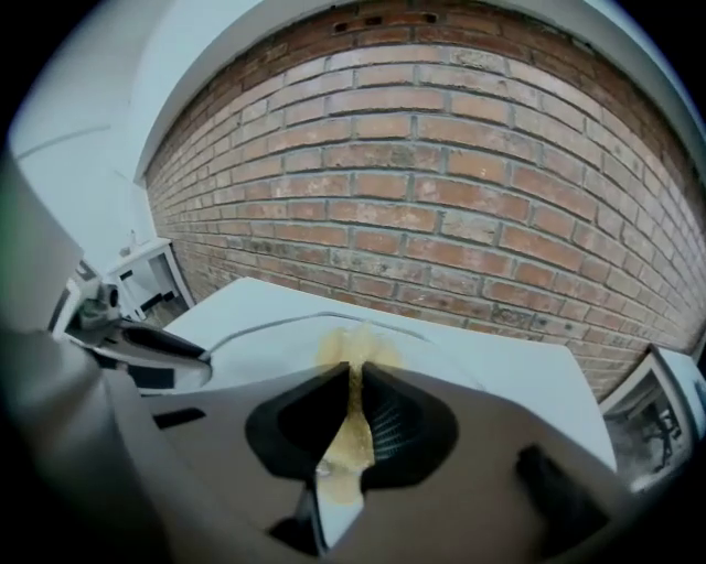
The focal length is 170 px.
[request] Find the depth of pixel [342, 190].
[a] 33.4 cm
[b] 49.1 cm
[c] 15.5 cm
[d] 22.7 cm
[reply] [a]
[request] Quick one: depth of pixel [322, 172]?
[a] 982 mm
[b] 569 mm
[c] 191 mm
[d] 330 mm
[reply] [d]
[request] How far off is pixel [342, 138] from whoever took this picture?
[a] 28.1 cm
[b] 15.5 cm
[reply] [a]
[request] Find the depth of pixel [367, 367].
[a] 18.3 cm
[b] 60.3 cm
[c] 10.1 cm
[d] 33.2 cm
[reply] [c]
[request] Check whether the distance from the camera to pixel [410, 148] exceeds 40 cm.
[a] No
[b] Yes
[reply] [a]
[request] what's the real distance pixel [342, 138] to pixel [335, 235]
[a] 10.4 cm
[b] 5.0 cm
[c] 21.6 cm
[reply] [c]
